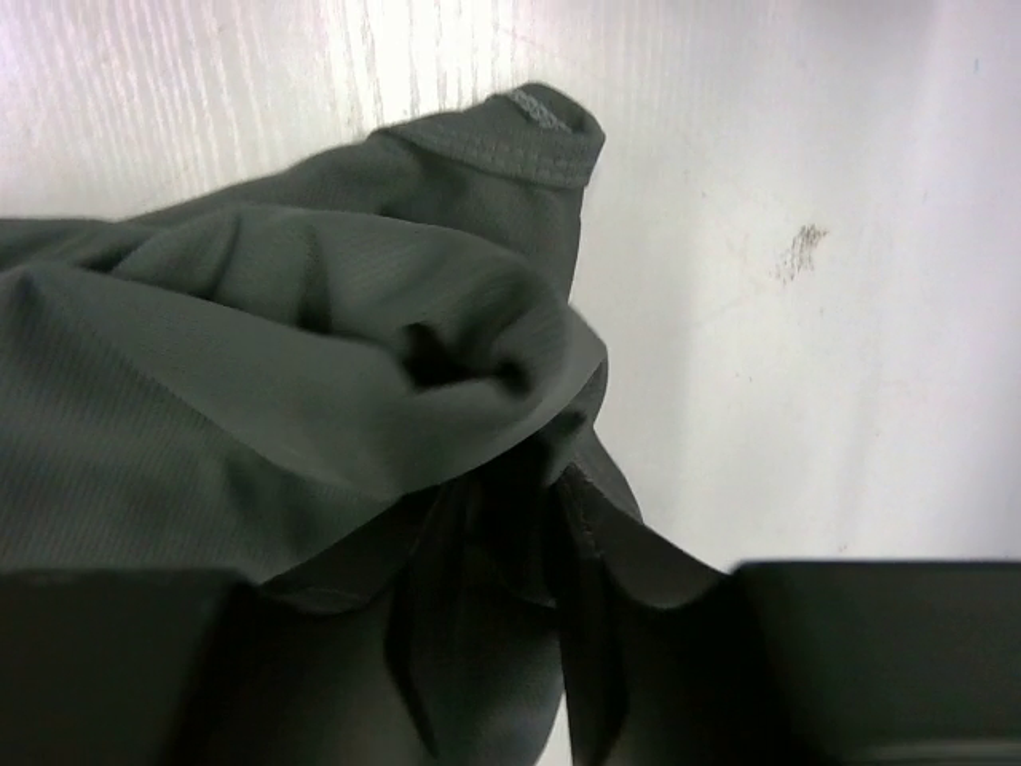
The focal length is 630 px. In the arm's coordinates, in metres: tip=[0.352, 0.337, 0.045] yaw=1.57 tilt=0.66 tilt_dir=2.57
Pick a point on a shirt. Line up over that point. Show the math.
Shirt: at (289, 367)
Going straight down, the gripper lands at: (505, 468)
Error right in the picture ≈ -0.045 m
Error up in the picture ≈ 0.030 m
Picture right, in the arm's axes = (cos(yaw), sin(yaw)) = (cos(1.57), sin(1.57)) = (0.001, 1.000)
Picture up, in the arm's axes = (-sin(yaw), cos(yaw)) = (-1.000, 0.001)
Move = error right × picture right + error up × picture up = -0.045 × (0.001, 1.000) + 0.030 × (-1.000, 0.001) = (-0.030, -0.045) m
Goal = tip + move = (0.352, 0.337) + (-0.030, -0.045) = (0.322, 0.292) m
Length of the move = √((-0.030)² + (-0.045)²) = 0.054 m
Already lined up (within 0.02 m)? 0.054 ≥ 0.02, so no
